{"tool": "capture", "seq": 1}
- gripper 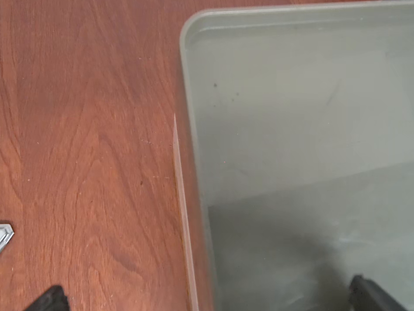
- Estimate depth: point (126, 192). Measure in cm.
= 30.4
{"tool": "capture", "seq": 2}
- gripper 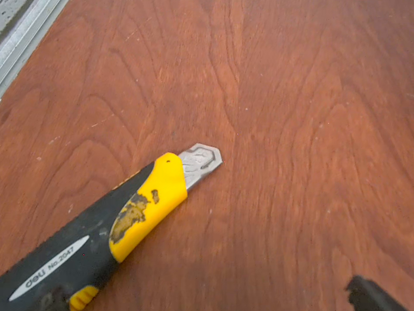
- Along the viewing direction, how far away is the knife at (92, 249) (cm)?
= 14.6
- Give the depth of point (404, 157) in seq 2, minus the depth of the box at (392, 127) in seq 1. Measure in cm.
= 5.6
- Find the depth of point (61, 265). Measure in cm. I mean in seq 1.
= 28.7
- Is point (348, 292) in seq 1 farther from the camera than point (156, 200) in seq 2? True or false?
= false
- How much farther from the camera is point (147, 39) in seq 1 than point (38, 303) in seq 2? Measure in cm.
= 24.8
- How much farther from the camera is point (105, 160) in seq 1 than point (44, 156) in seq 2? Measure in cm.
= 10.4
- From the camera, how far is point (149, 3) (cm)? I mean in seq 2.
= 28.8
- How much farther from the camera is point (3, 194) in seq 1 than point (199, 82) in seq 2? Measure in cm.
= 6.8
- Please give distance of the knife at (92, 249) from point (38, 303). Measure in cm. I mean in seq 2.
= 5.8
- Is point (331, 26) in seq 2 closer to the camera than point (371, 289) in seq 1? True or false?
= false
